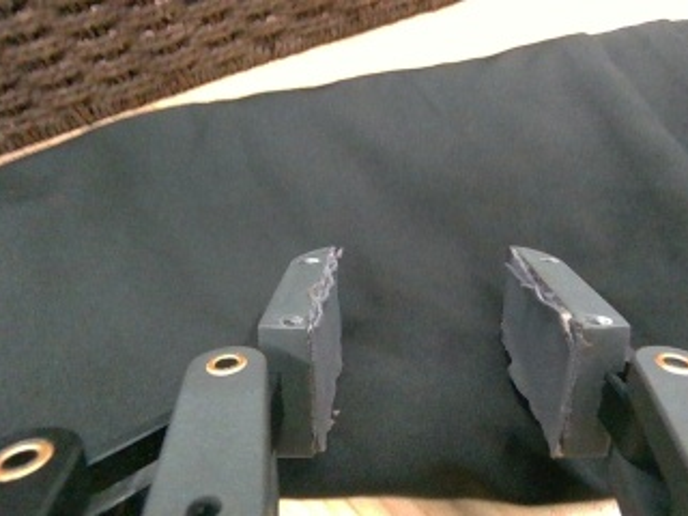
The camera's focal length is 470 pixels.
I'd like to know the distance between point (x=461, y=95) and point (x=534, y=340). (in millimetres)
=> Close to 149 mm.
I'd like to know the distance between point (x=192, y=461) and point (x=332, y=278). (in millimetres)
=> Close to 47 mm.
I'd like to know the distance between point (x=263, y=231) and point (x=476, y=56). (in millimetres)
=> Close to 136 mm.
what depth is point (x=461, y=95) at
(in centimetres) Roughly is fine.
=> The depth is 20 cm.
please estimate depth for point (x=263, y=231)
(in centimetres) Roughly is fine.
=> That's 19 cm.
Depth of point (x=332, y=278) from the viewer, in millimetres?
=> I'd estimate 93 mm.
